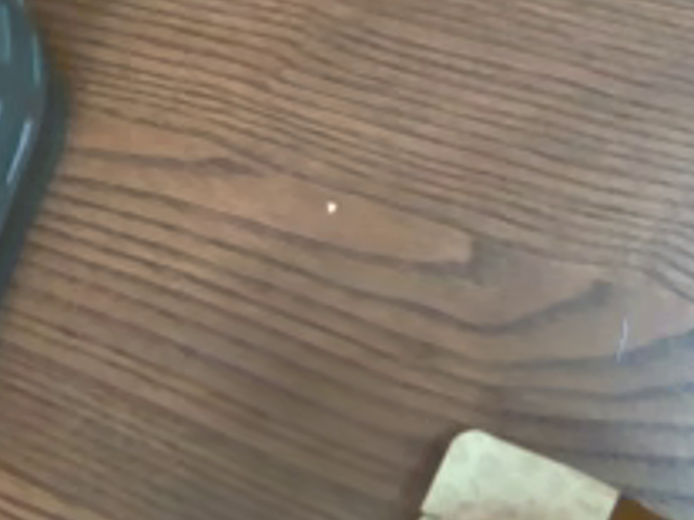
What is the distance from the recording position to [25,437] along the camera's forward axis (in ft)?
1.15

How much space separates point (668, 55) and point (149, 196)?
162 millimetres

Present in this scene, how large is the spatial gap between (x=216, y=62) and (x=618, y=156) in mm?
128

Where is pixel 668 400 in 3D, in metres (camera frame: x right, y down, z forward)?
(0.086, 0.039, 0.314)

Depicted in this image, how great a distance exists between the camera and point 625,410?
0.32 metres

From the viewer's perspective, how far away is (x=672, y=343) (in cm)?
31.6

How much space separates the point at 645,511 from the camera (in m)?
0.29

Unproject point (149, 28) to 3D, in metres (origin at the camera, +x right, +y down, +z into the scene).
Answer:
(-0.067, -0.078, 0.361)

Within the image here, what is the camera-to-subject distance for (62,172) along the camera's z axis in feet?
1.18

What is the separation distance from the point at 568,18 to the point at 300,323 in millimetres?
121

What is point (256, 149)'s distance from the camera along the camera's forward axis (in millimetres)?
348

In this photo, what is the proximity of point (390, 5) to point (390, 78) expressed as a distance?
2.4cm

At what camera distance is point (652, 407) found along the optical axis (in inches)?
12.40

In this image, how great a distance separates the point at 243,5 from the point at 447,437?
5.99 inches

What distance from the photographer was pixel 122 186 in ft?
1.16

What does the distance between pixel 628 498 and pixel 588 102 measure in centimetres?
11.3

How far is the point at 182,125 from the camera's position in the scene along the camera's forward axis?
0.35 meters

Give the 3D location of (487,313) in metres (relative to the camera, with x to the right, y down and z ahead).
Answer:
(0.039, 0.016, 0.327)
